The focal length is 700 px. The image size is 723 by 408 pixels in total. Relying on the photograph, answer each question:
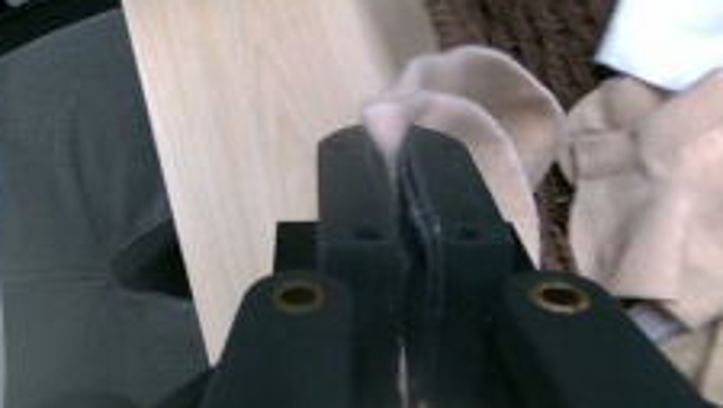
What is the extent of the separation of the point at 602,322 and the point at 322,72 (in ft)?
0.98

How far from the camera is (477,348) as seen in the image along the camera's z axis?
3.25 inches

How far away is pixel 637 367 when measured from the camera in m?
0.06

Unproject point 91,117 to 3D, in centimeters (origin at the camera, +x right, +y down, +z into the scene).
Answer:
(-18.6, -6.0, 46.7)

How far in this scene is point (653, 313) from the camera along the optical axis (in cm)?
28.2

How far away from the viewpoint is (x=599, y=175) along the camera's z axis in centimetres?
29.9

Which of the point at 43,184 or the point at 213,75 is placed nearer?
the point at 213,75

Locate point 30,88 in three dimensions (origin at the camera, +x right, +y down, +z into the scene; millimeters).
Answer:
(-234, -82, 476)

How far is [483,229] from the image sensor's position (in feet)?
0.27

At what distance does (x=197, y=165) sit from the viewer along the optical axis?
362mm

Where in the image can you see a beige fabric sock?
[480, 101]

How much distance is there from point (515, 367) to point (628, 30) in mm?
277

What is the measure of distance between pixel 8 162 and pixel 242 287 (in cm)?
22.5

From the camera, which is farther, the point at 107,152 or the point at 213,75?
the point at 107,152

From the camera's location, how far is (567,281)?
0.250 feet

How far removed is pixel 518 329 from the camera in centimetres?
6.9

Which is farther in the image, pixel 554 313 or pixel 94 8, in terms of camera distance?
pixel 94 8
